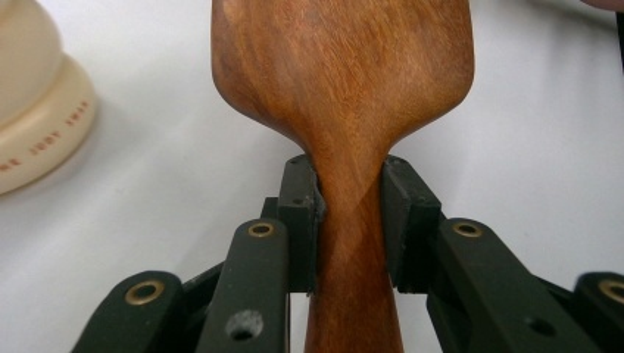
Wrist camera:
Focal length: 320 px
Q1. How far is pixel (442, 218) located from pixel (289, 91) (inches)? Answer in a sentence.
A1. The actual distance between pixel (442, 218) and pixel (289, 91) is close to 2.1 inches.

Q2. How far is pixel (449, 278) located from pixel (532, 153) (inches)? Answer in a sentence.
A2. The actual distance between pixel (449, 278) and pixel (532, 153) is close to 6.3 inches.

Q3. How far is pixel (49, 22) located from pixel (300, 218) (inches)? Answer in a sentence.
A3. The actual distance between pixel (49, 22) and pixel (300, 218) is close to 6.4 inches.

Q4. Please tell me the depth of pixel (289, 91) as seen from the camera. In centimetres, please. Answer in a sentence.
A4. Pixel (289, 91) appears at a camera distance of 9.4 centimetres.

